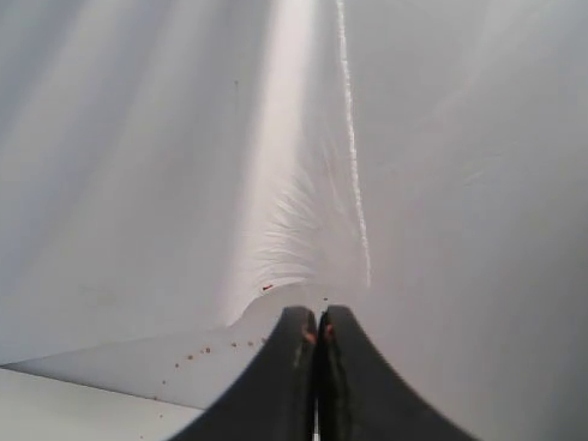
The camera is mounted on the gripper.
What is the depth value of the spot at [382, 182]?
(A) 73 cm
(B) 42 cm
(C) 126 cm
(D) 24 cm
(A) 73 cm

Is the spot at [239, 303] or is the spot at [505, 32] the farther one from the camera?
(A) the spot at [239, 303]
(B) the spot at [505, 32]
(A) the spot at [239, 303]

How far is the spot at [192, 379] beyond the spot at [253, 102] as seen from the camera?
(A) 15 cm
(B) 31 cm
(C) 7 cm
(A) 15 cm

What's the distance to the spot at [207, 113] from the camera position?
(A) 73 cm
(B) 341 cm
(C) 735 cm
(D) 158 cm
(A) 73 cm

